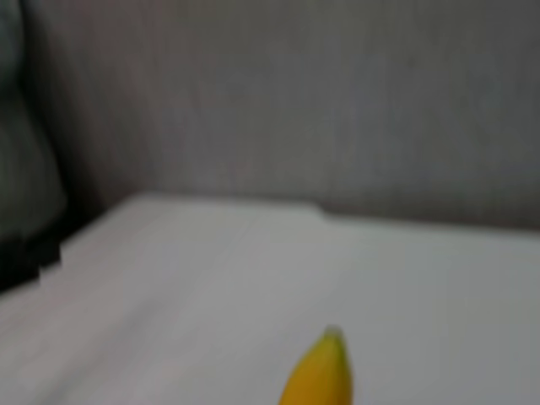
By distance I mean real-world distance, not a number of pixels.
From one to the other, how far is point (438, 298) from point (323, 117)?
25.1 centimetres

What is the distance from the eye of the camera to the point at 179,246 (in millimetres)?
623

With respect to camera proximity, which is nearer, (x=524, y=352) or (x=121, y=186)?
(x=524, y=352)

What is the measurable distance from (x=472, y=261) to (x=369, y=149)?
177 mm

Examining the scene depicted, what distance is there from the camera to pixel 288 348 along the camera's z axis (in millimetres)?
429

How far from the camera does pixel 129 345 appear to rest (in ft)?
1.597

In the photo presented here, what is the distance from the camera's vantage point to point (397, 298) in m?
0.449

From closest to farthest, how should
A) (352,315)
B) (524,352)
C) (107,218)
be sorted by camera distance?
(524,352) → (352,315) → (107,218)

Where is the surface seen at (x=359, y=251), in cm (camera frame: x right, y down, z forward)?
(8.5, 4.8, 52.2)

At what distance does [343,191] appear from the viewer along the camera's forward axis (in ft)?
2.062

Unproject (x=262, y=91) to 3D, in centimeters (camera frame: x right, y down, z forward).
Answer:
(-1.6, -13.5, 61.4)

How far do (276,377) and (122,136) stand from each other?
50.6 cm

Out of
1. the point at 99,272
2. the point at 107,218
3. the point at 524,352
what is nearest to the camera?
the point at 524,352

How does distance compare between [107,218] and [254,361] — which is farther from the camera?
[107,218]

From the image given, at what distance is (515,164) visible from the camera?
505 mm

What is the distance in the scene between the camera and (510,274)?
0.439m

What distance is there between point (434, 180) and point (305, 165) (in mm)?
158

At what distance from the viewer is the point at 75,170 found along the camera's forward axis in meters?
0.899

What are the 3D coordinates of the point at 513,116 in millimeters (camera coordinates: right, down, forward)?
(223, -81, 483)

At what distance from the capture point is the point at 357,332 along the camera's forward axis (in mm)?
425

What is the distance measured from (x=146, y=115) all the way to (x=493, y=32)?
46.9 cm

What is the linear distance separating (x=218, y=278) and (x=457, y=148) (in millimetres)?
282

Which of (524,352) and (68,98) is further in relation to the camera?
(68,98)
